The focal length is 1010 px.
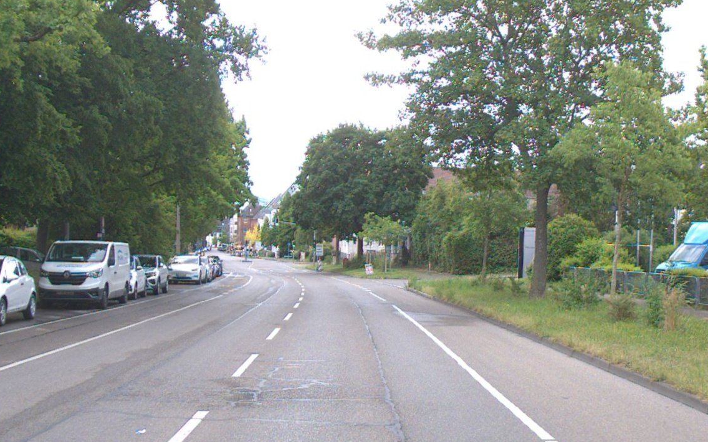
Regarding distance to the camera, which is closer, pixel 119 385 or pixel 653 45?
pixel 119 385

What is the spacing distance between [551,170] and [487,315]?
4077 mm

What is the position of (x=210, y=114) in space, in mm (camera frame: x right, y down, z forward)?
(-6232, -4434, 44227)

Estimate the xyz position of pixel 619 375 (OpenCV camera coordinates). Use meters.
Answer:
(3.72, 2.06, 13.94)

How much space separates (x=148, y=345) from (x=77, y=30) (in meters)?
8.64

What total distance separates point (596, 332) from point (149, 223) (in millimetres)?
45423

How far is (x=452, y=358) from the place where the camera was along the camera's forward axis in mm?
16028

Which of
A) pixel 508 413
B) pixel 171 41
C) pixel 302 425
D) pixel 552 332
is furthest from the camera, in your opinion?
pixel 171 41

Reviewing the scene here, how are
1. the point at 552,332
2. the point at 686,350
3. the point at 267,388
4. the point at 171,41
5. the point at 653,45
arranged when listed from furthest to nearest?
the point at 171,41 → the point at 653,45 → the point at 552,332 → the point at 686,350 → the point at 267,388

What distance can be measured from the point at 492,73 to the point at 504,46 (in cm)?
198

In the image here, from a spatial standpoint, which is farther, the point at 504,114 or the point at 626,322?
the point at 504,114

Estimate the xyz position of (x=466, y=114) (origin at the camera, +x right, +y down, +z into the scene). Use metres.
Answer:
(3.22, -2.92, 28.91)

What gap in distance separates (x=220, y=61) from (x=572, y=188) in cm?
2007

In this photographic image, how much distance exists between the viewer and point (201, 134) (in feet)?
143

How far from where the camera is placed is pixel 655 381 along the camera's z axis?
12.5 m

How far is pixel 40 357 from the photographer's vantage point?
51.4 feet

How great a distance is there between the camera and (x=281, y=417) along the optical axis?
993 centimetres

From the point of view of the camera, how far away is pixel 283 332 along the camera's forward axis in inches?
841

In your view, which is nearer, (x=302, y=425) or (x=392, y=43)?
(x=302, y=425)

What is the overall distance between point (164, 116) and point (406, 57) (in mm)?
16827

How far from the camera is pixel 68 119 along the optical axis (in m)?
35.5

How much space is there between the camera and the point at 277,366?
48.1 ft

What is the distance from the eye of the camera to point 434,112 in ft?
111
